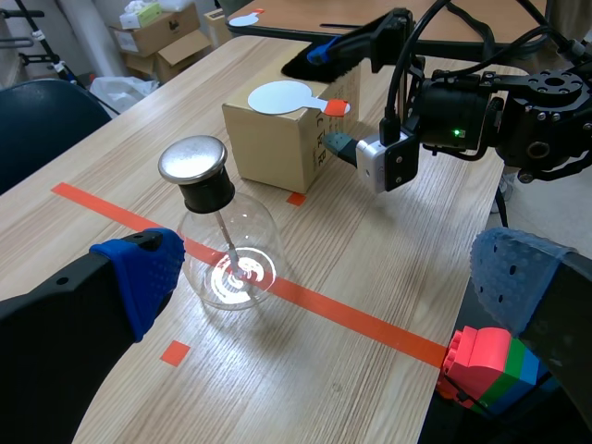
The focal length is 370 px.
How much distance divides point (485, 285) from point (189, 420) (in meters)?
0.267

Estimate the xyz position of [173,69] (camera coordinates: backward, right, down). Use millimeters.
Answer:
(-2091, -727, -925)

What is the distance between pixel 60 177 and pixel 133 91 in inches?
65.86

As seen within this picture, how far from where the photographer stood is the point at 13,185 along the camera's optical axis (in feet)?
1.797

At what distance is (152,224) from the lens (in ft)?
1.416

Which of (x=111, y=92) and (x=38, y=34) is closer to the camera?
(x=38, y=34)

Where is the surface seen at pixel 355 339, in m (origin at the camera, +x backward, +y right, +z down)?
(-0.314, 0.049, 0.096)

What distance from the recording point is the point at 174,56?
2.034 m

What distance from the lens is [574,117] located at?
247mm

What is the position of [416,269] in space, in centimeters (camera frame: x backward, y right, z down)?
(-35.5, 11.5, 4.0)

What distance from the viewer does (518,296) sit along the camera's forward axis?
8.8 cm

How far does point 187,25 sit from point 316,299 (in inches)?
91.23

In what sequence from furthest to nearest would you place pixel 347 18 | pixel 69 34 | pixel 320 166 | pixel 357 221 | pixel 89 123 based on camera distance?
pixel 69 34 → pixel 347 18 → pixel 89 123 → pixel 320 166 → pixel 357 221

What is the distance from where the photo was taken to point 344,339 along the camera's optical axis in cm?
31.6

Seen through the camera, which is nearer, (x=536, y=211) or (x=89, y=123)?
(x=89, y=123)

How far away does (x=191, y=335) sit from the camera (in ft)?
1.093

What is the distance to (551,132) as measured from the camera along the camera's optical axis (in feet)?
0.847

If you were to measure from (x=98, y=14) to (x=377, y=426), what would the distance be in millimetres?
2537

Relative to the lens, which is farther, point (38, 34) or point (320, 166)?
point (38, 34)

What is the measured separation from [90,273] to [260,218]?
236mm

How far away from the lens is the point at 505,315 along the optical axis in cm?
9.3

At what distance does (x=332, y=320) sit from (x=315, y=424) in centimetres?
8.7

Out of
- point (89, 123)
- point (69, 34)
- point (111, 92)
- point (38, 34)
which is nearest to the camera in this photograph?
point (89, 123)
